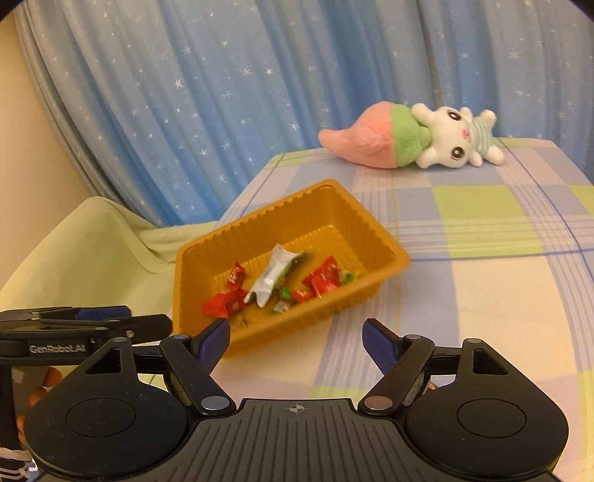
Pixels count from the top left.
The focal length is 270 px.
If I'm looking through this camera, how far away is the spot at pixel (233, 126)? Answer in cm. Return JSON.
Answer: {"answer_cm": 79.9}
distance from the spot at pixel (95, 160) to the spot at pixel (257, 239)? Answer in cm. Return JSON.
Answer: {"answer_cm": 113.3}
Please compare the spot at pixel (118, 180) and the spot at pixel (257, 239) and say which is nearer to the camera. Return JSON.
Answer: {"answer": "spot at pixel (257, 239)"}
